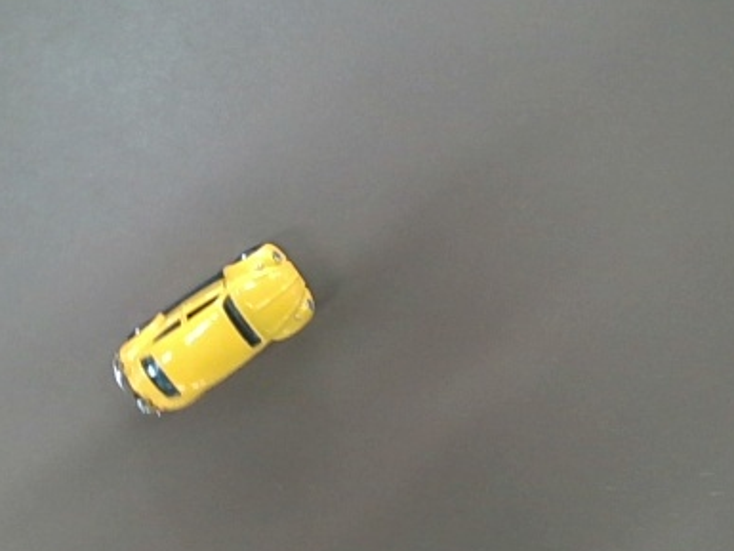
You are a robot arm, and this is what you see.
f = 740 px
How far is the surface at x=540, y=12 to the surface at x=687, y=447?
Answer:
roughly 27.1 cm
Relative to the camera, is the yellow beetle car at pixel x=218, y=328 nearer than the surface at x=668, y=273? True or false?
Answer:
true
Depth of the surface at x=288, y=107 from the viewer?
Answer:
roughly 38.4 cm
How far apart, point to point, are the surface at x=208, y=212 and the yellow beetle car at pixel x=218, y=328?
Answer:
roughly 6.4 cm
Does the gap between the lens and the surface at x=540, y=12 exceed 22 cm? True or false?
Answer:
true
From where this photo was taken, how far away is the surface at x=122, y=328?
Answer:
roughly 38.4 cm
